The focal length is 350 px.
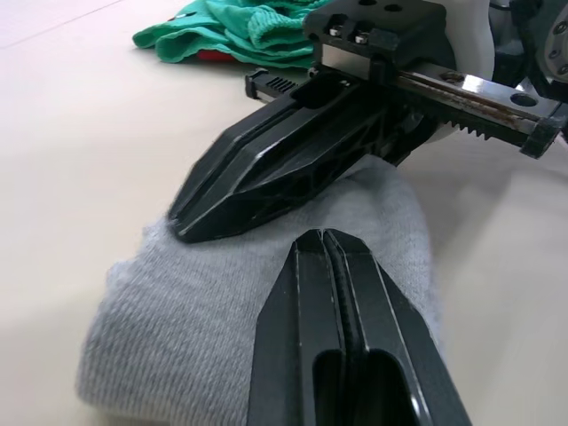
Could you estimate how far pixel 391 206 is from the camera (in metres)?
0.112

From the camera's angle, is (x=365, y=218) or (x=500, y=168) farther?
(x=500, y=168)

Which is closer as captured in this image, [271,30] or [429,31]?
[429,31]

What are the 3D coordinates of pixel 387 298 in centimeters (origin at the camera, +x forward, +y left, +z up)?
(6.6, -2.0, -1.6)

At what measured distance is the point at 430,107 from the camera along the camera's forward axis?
0.111 meters

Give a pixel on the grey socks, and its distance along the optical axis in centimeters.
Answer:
(177, 337), 7.2 centimeters

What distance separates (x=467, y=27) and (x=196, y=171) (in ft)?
0.320

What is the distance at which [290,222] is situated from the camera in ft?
0.368

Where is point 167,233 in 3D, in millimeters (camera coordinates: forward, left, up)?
(90, 30, -6)

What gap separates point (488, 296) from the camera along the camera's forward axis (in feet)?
0.380

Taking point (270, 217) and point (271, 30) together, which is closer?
point (270, 217)

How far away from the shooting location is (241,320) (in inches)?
3.07

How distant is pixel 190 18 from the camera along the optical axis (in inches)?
10.58

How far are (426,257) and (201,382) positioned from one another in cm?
6.9

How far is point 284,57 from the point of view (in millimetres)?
241

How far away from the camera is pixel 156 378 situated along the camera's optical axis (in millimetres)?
68

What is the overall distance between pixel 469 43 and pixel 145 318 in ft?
0.405

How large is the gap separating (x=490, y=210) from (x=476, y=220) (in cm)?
1.1
